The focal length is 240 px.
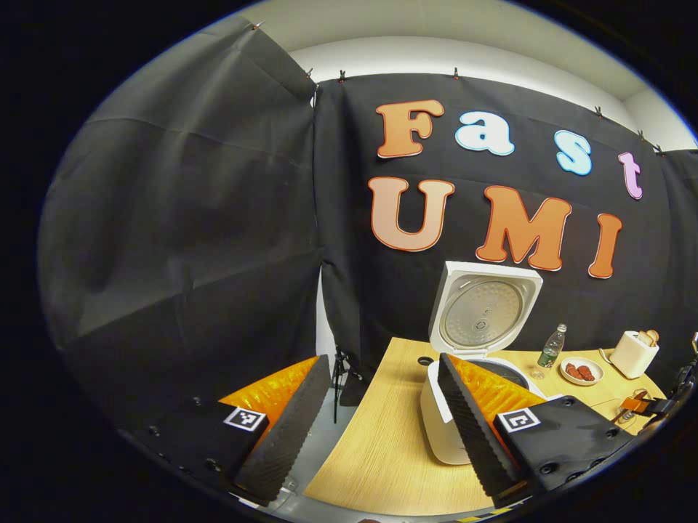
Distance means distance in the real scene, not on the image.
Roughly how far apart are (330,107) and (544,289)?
130.7 cm

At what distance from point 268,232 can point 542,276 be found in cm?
98.8

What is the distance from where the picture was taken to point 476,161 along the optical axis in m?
0.687

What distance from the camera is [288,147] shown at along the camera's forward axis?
2.508 ft

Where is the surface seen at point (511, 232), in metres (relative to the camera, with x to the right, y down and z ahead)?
(0.571, -0.121, 0.674)

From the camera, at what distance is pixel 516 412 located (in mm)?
53

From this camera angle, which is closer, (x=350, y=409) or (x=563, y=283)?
(x=563, y=283)

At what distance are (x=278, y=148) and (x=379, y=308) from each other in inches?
33.76

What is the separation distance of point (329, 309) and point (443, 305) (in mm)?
719

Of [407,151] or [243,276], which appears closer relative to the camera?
[243,276]

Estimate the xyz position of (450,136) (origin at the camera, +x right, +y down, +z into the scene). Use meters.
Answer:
(0.367, -0.549, 0.708)

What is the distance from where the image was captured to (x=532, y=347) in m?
0.681

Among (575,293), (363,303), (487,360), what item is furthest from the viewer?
(363,303)

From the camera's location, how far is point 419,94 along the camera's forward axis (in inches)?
28.15

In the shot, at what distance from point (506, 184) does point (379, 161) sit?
19.69 inches

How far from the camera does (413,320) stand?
3.033 ft

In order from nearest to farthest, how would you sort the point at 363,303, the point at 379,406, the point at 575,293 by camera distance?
1. the point at 379,406
2. the point at 575,293
3. the point at 363,303

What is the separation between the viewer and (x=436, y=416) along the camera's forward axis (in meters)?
0.303

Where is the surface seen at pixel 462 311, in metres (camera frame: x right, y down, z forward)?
(0.235, 0.121, 0.433)

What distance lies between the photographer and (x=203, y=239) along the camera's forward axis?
47.7cm

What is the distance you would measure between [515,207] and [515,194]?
0.185 ft

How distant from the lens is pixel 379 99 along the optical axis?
30.91 inches

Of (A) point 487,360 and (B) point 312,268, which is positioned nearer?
(A) point 487,360
